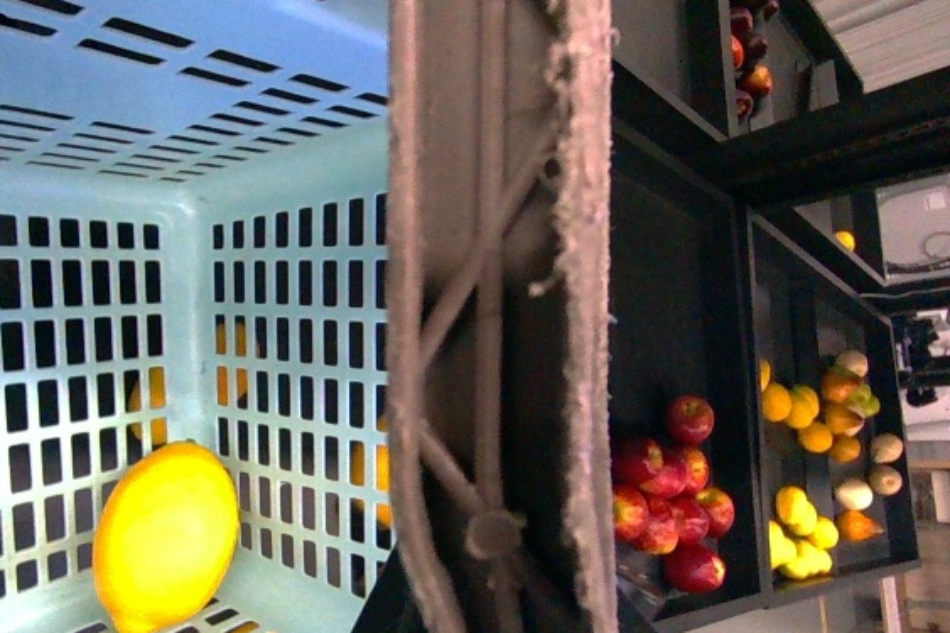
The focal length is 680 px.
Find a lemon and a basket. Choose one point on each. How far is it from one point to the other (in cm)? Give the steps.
Lemon: at (167, 539), depth ≈ 30.4 cm
Basket: at (73, 91), depth ≈ 20.0 cm
Offset across the image ≈ 16.3 cm
Depth offset = 30.4 − 20.0 = 10.4 cm
Distance = √(offset across the image² + depth offset²) = √(16.3² + 10.4²) = 19.3 cm
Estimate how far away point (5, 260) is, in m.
0.287
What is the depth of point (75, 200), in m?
0.303
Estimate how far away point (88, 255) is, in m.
0.310
